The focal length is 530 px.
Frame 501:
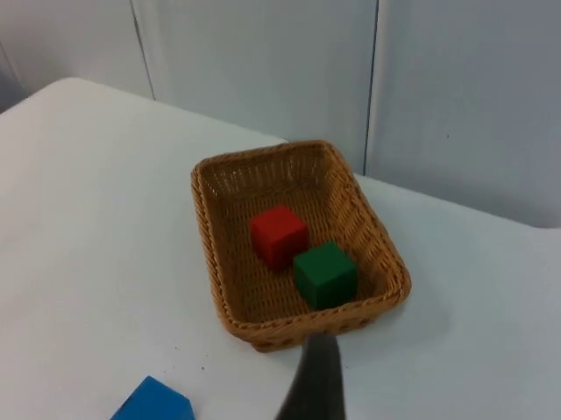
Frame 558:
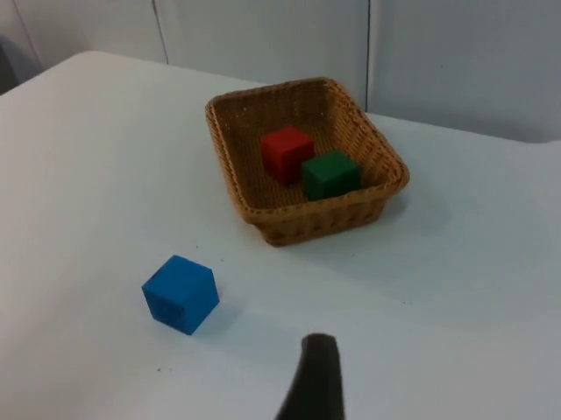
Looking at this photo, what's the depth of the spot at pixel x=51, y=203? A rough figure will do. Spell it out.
seven hundred two millimetres
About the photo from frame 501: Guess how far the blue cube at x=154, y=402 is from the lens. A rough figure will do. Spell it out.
four hundred sixty-six millimetres
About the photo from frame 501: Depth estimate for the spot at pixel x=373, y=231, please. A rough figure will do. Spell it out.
five hundred eighty-four millimetres
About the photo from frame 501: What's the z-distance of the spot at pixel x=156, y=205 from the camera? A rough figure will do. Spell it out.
seven hundred thirty-two millimetres
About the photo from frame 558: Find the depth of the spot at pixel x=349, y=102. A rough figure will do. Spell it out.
seven hundred six millimetres
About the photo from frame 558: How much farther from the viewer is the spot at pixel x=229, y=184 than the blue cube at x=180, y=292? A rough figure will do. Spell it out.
ninety-seven millimetres
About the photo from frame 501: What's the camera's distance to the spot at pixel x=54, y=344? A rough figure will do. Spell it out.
five hundred seventy-four millimetres
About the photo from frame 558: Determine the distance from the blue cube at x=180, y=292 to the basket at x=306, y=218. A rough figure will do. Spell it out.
one hundred fifty-four millimetres
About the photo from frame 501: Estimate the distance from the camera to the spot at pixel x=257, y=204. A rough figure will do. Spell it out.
seven hundred four millimetres
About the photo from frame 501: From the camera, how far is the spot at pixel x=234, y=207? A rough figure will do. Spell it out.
seven hundred three millimetres
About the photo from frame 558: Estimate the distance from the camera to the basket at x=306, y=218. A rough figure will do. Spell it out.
five hundred sixty-two millimetres
